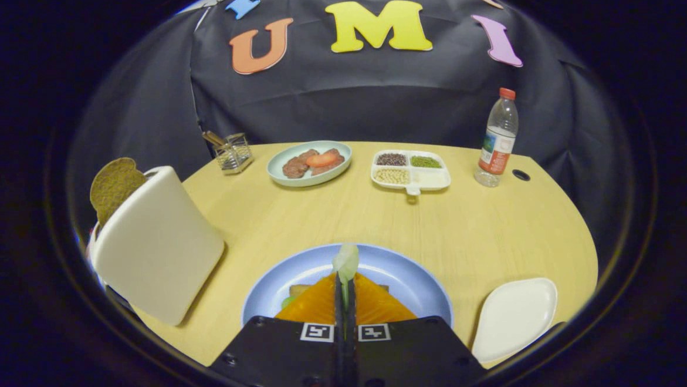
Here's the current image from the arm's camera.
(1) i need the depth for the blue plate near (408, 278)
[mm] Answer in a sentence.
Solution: The distance from the camera to the blue plate near (408, 278) is 169 millimetres.
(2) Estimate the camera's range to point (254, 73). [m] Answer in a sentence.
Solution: The z-distance from the camera to point (254, 73) is 0.546 metres.
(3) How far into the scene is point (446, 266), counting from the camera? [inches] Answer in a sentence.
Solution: Along the camera's viewing axis, point (446, 266) is 7.4 inches out.
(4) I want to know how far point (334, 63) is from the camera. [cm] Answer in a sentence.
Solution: The distance from the camera to point (334, 63) is 50.4 centimetres.
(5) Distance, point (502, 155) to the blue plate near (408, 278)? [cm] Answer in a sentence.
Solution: The 3D distance between point (502, 155) and the blue plate near (408, 278) comes to 31.8 centimetres.
